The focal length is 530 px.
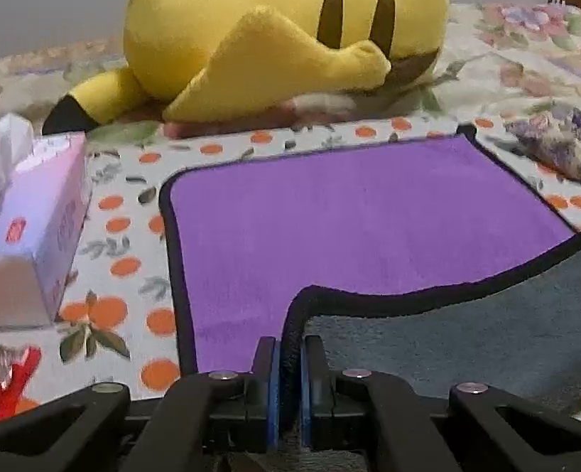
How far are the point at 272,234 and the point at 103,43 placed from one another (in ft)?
2.136

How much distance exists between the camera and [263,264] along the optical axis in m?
0.340

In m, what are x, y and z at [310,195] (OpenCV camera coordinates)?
(0.016, -0.031, 0.407)

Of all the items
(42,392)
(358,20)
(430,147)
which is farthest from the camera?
(358,20)

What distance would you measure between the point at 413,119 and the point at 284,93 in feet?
0.450

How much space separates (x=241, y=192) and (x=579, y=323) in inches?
10.49

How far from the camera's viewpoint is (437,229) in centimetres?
37.1

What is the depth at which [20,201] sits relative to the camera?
299mm

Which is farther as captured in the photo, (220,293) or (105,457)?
(220,293)

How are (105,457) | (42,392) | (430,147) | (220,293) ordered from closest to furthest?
(105,457), (42,392), (220,293), (430,147)

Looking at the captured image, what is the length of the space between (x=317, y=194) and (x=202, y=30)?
228 millimetres

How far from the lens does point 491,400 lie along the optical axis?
0.088 metres

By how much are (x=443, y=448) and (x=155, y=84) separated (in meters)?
0.561

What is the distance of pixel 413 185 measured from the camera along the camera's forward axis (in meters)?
0.421

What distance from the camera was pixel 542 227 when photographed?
37.2 centimetres

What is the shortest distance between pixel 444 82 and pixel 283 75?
11.19 inches

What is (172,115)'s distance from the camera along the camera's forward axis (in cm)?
55.7

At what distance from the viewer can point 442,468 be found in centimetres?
6.8

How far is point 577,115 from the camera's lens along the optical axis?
0.481m

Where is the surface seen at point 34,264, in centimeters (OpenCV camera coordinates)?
(-14.2, 1.6, 26.9)

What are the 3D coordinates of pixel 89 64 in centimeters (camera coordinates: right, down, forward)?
(-31.4, -26.6, 75.1)

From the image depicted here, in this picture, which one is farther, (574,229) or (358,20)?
(358,20)

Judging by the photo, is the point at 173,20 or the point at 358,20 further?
the point at 358,20
